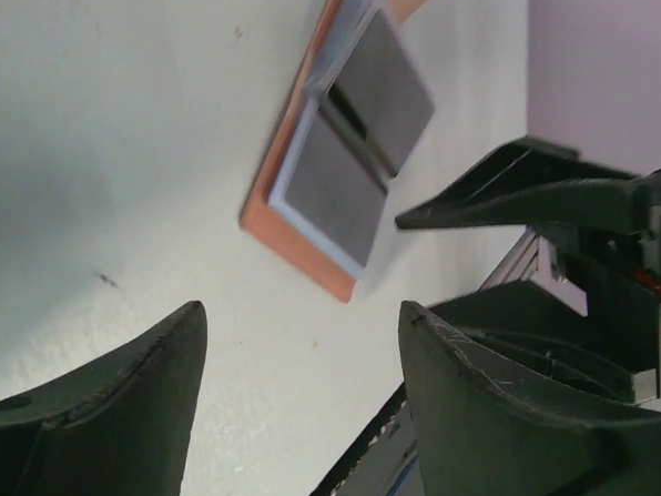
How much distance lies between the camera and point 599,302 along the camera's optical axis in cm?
24.7

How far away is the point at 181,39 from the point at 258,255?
9.6cm

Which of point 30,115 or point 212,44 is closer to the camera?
point 30,115

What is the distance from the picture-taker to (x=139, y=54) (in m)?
0.162

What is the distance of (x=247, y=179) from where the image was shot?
0.693ft

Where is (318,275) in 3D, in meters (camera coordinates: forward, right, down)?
(0.261, -0.007, 0.015)

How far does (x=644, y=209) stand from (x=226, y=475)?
0.688 ft

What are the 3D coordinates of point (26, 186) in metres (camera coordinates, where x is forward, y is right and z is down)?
(0.134, -0.089, -0.018)

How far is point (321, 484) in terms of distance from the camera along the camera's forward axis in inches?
11.17

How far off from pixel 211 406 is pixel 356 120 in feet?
0.530

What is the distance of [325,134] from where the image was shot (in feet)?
0.782

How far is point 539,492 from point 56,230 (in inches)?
5.62

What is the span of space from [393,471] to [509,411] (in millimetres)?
331

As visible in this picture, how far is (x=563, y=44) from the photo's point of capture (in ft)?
2.106

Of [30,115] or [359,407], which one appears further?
[359,407]

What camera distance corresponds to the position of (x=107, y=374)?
86mm

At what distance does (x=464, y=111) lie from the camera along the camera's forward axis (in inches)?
17.25

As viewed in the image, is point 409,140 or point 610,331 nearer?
point 610,331

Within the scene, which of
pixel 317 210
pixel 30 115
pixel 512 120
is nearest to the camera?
pixel 30 115

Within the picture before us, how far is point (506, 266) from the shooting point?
1.984 feet

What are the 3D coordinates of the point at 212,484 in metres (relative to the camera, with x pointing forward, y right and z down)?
(0.208, -0.053, 0.106)

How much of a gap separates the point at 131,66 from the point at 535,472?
6.46 inches

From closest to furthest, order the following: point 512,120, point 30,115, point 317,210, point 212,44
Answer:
point 30,115, point 212,44, point 317,210, point 512,120
